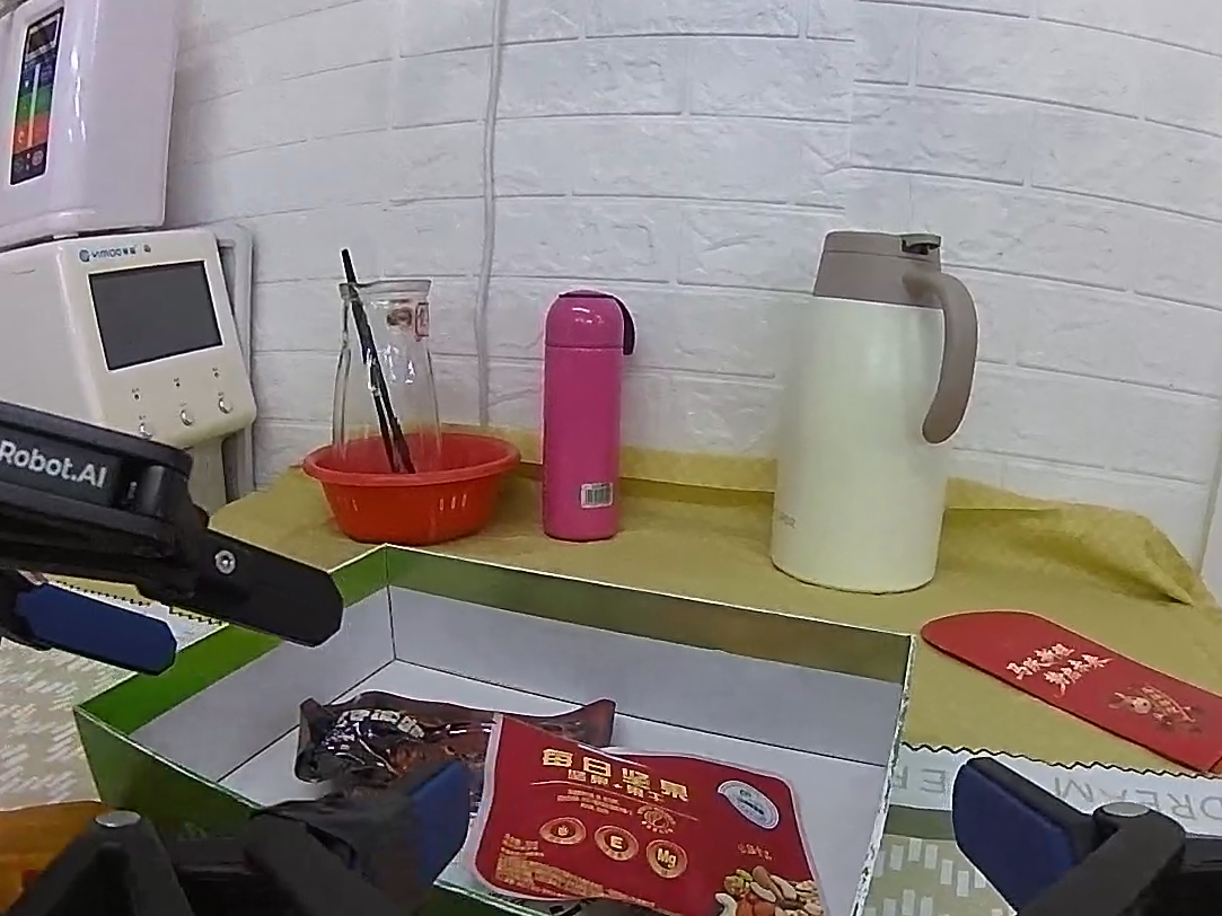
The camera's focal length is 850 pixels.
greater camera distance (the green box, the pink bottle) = pink bottle
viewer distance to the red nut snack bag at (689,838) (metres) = 0.279
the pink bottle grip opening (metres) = 0.061
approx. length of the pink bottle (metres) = 0.198
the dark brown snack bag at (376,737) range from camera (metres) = 0.329
